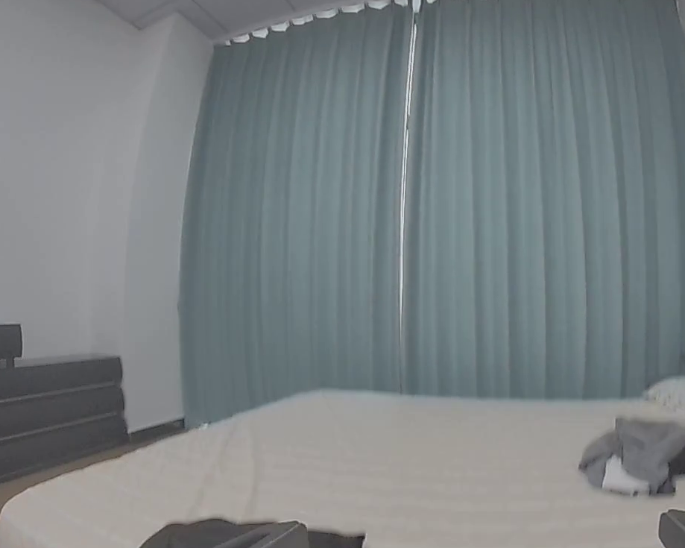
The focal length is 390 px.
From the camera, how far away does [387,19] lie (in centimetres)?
237.6

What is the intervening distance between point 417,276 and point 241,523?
165.6cm

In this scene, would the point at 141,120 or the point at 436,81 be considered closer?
the point at 436,81

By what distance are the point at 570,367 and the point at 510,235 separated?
0.772 m

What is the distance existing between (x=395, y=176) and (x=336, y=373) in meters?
1.174

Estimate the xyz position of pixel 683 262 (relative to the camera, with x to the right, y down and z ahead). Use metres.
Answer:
(1.703, -0.122, 1.469)

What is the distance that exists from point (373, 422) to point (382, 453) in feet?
1.047

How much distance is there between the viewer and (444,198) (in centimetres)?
206.2

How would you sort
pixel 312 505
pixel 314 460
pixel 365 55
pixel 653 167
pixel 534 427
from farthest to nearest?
pixel 365 55
pixel 653 167
pixel 534 427
pixel 314 460
pixel 312 505

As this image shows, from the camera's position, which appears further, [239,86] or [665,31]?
[239,86]

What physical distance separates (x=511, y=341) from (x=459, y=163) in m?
1.016

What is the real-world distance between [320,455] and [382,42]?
242.2cm

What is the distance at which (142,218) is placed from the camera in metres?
2.550

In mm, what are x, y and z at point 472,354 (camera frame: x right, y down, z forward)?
(666, 418, 1911)

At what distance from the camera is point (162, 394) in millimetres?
2583

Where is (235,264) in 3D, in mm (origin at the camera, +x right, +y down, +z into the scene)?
(-702, -70, 2636)

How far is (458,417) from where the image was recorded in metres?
1.264

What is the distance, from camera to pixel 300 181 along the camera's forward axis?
8.135ft

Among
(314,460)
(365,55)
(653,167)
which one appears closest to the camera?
(314,460)

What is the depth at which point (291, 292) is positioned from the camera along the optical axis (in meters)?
2.433

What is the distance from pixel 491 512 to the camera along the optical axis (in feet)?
1.881

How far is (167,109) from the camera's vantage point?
2676 millimetres

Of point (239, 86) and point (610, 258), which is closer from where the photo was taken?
point (610, 258)
